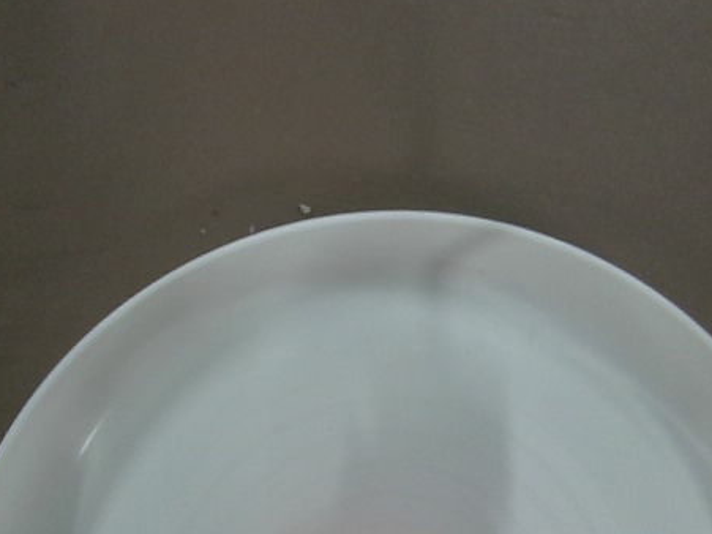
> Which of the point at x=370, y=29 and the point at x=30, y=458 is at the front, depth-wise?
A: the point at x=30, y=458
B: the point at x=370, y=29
A
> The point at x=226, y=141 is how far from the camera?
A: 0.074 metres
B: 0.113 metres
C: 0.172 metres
C
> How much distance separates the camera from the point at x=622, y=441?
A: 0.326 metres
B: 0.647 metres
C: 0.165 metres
C
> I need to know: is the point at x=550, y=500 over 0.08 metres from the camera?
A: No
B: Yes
B
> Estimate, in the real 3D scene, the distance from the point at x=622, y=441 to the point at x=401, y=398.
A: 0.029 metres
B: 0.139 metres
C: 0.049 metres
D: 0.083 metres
C
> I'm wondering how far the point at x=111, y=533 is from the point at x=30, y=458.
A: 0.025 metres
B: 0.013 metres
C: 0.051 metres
A
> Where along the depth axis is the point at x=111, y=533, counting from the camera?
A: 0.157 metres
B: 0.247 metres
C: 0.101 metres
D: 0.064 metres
A
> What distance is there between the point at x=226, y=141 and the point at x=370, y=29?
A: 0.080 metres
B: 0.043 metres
B
